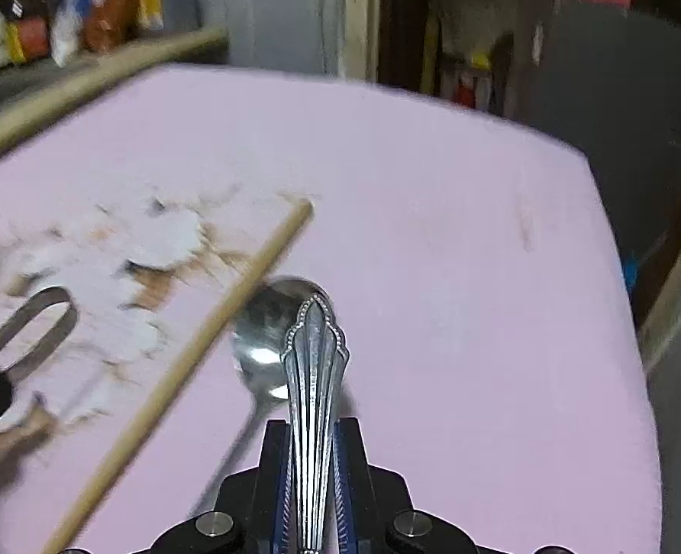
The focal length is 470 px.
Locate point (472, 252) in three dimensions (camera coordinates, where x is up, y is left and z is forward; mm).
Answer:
(13, -69, 241)

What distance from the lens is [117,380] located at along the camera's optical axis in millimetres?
169

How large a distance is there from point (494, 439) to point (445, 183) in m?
0.186

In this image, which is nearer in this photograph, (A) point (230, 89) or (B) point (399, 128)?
(B) point (399, 128)

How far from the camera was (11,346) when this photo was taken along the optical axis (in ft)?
0.559

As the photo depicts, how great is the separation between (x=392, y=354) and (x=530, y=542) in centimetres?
9.1

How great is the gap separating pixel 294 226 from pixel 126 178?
0.437ft

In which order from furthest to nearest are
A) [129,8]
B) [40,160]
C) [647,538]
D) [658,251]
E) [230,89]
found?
1. [658,251]
2. [129,8]
3. [230,89]
4. [40,160]
5. [647,538]

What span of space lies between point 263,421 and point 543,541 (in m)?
0.105

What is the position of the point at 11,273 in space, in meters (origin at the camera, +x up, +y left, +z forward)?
(0.005, 0.182, 0.215)

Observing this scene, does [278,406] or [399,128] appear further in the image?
[399,128]

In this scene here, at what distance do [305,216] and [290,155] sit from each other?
7.6cm

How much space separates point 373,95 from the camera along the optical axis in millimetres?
407

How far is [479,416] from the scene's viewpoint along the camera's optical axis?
0.161 meters

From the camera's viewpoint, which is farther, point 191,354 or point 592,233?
point 592,233

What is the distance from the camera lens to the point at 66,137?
35.9cm

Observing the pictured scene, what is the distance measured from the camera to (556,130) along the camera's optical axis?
103.2cm

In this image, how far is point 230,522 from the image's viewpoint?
7.5 centimetres

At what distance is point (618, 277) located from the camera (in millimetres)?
238

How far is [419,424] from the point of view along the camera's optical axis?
0.158 meters

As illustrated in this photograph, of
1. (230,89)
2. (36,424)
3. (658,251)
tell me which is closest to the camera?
(36,424)

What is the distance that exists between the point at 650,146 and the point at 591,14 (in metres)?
0.359

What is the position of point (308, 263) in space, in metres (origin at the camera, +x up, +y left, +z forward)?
(0.007, 0.015, 0.230)
